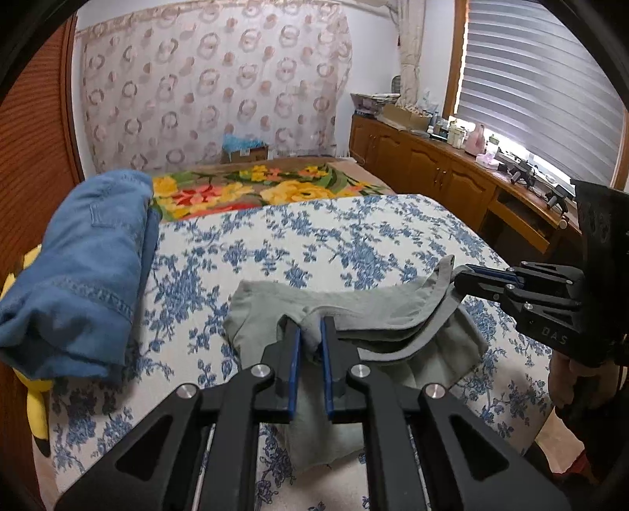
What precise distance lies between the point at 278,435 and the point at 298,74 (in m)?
2.182

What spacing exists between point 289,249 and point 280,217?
7.9 cm

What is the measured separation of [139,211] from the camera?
0.215m

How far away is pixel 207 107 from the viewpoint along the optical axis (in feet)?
4.877

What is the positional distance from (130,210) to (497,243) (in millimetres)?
1836

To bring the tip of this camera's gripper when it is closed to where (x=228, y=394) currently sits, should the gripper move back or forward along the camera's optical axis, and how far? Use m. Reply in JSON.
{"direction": "back", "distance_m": 0.065}

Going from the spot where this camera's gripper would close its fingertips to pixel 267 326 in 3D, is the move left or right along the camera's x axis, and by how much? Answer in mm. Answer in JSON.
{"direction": "left", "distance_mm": 38}

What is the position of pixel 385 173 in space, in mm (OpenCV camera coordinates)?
(597, -715, 1816)

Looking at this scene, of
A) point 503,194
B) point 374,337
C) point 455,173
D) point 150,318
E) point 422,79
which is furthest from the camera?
point 422,79

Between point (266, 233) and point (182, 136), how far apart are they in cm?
181.8

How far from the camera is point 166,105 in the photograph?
1316mm

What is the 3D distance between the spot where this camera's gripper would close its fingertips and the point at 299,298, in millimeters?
104

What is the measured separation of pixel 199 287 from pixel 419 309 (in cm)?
22.4

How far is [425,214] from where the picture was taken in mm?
424

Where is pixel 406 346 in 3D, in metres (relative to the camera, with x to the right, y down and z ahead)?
(0.064, 0.058, 0.147)

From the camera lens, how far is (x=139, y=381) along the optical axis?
157mm

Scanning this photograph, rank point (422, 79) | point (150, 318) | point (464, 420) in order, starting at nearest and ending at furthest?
point (464, 420) → point (150, 318) → point (422, 79)

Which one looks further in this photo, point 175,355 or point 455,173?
point 455,173

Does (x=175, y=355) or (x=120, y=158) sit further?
(x=120, y=158)

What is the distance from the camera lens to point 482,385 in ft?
0.577

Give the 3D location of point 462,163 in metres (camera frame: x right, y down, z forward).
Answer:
(0.886, -0.572, 1.138)

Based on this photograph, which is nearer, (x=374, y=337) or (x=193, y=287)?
(x=374, y=337)

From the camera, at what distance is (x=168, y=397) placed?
0.196 feet

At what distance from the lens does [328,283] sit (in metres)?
0.272

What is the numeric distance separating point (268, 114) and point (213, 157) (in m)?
0.575

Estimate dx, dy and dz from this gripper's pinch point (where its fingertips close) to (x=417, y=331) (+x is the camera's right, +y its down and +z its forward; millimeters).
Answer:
(75, 16, 25)

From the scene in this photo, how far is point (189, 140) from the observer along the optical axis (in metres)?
1.592
